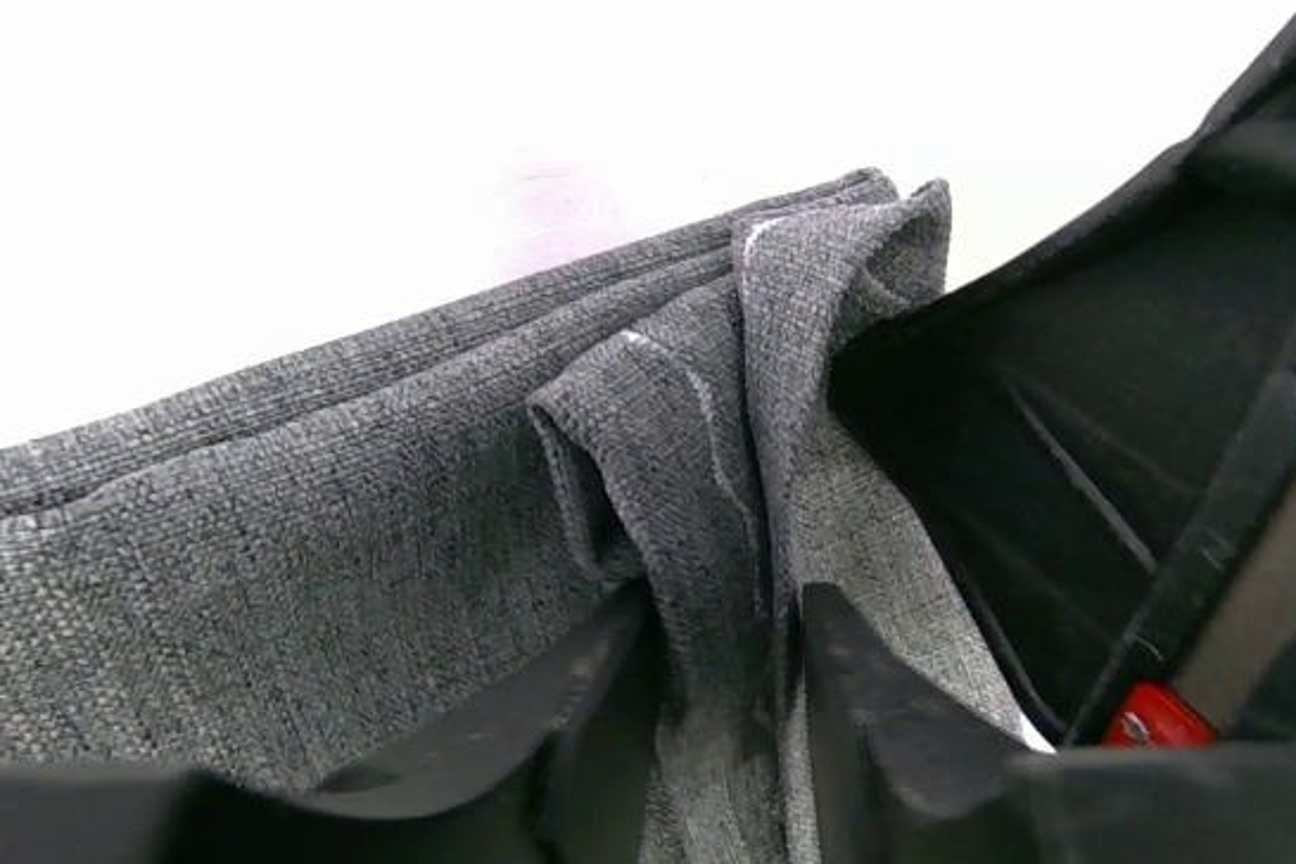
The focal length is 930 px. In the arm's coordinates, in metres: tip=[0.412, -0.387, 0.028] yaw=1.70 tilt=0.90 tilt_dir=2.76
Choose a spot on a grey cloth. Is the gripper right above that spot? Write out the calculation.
Grey cloth: at (715, 461)
Going straight down, the gripper lands at: (729, 598)
Gap right in the picture ~ -0.002 m
Gap up in the picture ~ 0.021 m
Picture right, in the arm's axes = (cos(yaw), sin(yaw)) = (cos(1.70), sin(1.70)) = (-0.129, 0.992)
Picture up, in the arm's axes = (-sin(yaw), cos(yaw)) = (-0.992, -0.129)
Move = gap right * picture right + gap up * picture up = -0.002 * (-0.129, 0.992) + 0.021 * (-0.992, -0.129) = (-0.021, -0.005) m
New position = tip + move = (0.412, -0.387) + (-0.021, -0.005) = (0.391, -0.392) m
Distance to move = sqrt((-0.021)**2 + (-0.005)**2) = 0.022 m
Lined up (within 0.02 m)? 0.022 >= 0.02, so no
